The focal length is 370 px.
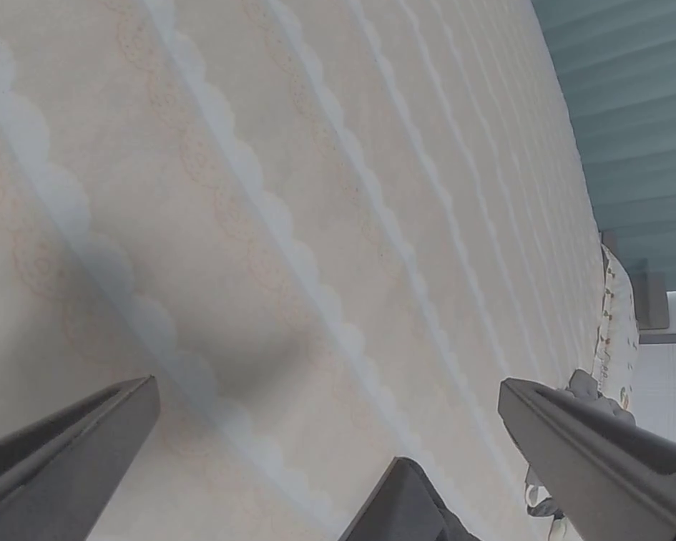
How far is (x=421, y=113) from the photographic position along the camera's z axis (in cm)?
28.2

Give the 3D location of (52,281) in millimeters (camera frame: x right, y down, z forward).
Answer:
(-98, 7, 109)

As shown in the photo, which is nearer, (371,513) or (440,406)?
(371,513)

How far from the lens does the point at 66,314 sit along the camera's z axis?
0.113 m

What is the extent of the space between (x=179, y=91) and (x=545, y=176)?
0.649 m

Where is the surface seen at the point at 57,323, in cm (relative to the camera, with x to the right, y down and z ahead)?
(-9.6, 2.2, 11.0)

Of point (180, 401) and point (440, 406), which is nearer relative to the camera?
point (180, 401)

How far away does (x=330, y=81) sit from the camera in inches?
8.15

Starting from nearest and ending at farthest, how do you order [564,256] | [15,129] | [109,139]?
[15,129]
[109,139]
[564,256]

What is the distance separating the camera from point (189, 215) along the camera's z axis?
14.7cm

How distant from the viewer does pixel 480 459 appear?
1.169 ft

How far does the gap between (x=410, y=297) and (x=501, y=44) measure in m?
0.487

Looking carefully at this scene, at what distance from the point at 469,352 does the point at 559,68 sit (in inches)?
53.81

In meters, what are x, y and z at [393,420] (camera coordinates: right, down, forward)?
(0.038, 0.102, 0.248)

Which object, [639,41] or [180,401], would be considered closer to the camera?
[180,401]

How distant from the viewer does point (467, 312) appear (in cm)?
33.0

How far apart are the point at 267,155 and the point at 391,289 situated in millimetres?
121

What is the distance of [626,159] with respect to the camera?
4.017ft

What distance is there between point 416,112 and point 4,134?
0.884ft

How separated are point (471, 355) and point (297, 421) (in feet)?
0.674

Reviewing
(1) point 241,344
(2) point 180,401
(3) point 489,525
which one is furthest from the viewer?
(3) point 489,525

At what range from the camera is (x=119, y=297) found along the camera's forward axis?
0.415 ft

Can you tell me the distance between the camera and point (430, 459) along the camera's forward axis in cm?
28.6
